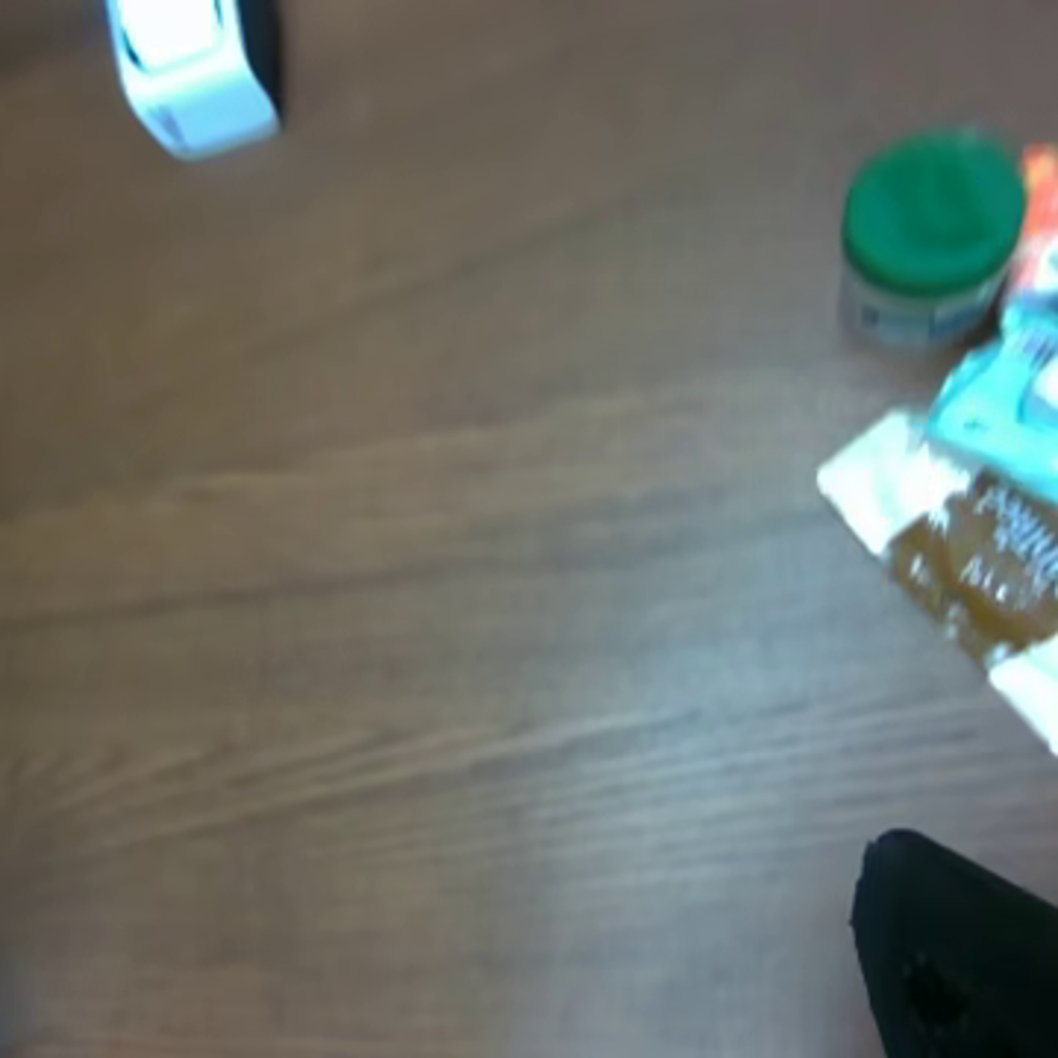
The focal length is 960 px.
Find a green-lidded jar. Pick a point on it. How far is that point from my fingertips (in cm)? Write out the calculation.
Where the fingertips would meet: pixel (400, 875), depth: about 9.5 cm
Green-lidded jar: pixel (936, 192), depth: about 37.8 cm
Forward = object depth - fingertip depth = 37.8 - 9.5 = 28.3 cm
Right of the fingertips: about 21.3 cm
Down from the fingertips: about -16.8 cm
Total distance = sqrt(forward^2 + right^2 + down^2) = sqrt(28.3^2 + 21.3^2 + (-16.8)^2) = 39.2 cm
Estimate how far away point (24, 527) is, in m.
0.649
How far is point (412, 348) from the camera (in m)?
0.557
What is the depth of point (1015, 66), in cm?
45.7
